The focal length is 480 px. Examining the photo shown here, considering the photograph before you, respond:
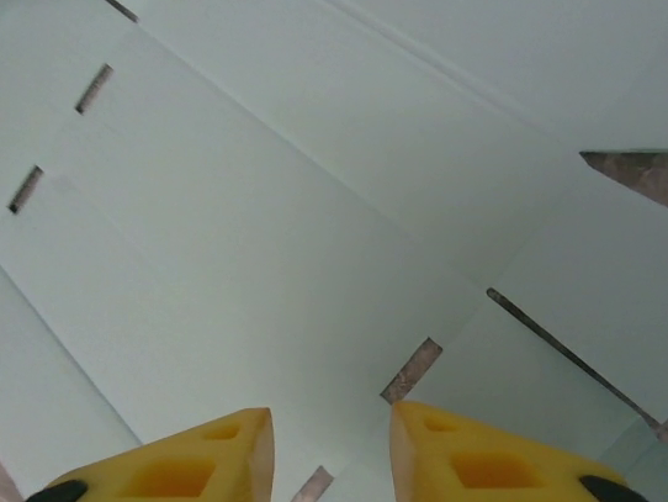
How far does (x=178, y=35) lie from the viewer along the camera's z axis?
0.530ft

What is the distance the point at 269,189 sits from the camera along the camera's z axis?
14.4 centimetres

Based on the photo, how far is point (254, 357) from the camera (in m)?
0.140

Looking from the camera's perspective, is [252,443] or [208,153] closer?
[252,443]

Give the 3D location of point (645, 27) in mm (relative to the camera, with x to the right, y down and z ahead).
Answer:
(76, -54, 117)

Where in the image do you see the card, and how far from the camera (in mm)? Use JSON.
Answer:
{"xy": [302, 196], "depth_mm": 141}

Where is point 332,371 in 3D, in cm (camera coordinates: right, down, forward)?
(-0.1, 3.3, 13.2)

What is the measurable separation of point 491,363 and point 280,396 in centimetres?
5.8

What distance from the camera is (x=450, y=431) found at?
8.0 cm

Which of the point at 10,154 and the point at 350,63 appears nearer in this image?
the point at 350,63

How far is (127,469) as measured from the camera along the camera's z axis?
0.068 m

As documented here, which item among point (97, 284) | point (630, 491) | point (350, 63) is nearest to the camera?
point (630, 491)

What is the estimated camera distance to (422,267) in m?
0.128

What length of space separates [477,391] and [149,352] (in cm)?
9.9

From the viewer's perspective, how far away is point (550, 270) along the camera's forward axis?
11.8 cm

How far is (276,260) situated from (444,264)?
0.157 ft

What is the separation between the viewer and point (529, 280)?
0.119m

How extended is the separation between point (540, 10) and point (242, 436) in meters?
0.125
